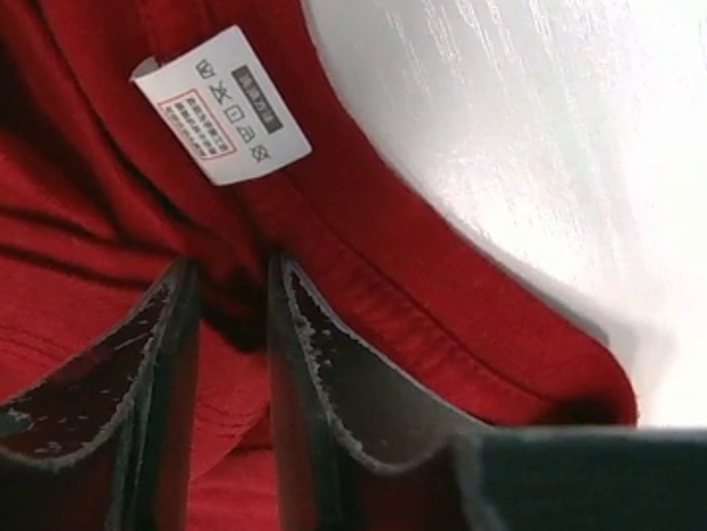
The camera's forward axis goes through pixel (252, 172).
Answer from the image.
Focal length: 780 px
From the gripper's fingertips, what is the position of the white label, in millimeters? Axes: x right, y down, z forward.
(-1, -31, -26)

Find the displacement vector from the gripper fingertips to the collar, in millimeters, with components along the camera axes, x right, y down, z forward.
(-1, -1, -3)

